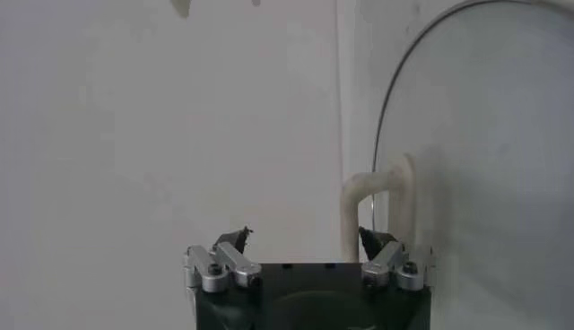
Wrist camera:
Input: Quick one: pixel (222, 73) nearer the lens than pixel (478, 273)?
A. Yes
B. No
Output: B.
Input: hey which is further back, pixel (552, 44) or pixel (42, 274)
A. pixel (42, 274)
B. pixel (552, 44)
Output: A.
Input: Could you estimate how far pixel (133, 30) is from the camera?
A. 31.6 cm
B. 48.1 cm
Output: B.
Input: What distance is there between pixel (552, 44) and pixel (84, 13)?
A. 59.8 cm
B. 33.2 cm
Output: A.
Input: Guess how far pixel (143, 75) is from the lens.
A. 92.2 cm
B. 48.9 cm
Output: B.
Input: How far off is pixel (84, 13) from whoever took this picture?
A. 47.4 cm
B. 98.2 cm
Output: A.
Input: Quick check: how far is pixel (222, 73) from pixel (42, 274)?
A. 86.8 cm
B. 46.9 cm
C. 13.7 cm
D. 25.4 cm
Output: B.
Input: Please compute the straight-line distance between pixel (133, 30) and pixel (478, 273).
A. 55.9 cm
B. 26.3 cm
C. 118.8 cm
Output: A.
